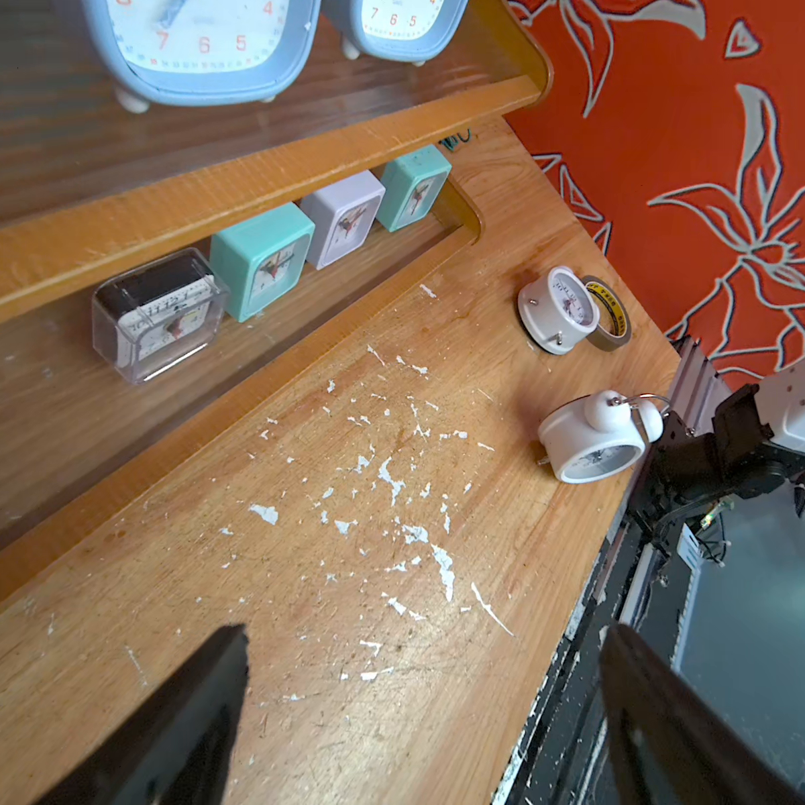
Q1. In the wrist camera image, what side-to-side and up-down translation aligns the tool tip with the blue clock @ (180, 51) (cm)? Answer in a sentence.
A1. Along its own axes, the gripper should go toward the blue clock @ (180, 51) by 8.7 cm to the left and 11.7 cm up.

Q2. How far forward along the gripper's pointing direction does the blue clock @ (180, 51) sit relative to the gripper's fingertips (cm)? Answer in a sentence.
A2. The axial distance from the jaws to the blue clock @ (180, 51) is 13.7 cm.

